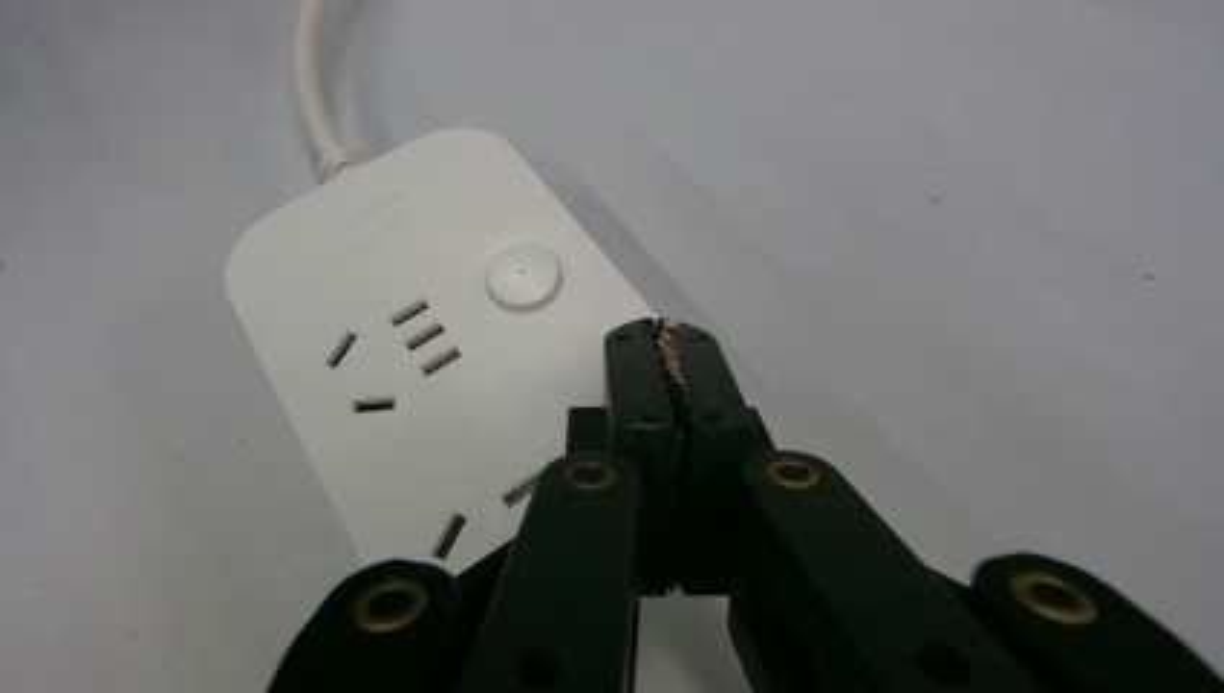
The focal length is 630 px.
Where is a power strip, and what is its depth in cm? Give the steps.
Position in the image: (431, 295)
Opposite edges: (296, 428), (607, 263)
Apparent size = sqrt((607 - 296)**2 + (428 - 263)**2) = 352 px
Physical size ~ 6.5 cm
Distance from the camera = focal length * physical size / apparent size = 630 * 6.5 / 352 = 11.6 cm
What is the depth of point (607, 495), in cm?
6.9
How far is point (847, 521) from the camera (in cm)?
6.3
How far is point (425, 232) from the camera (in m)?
0.129
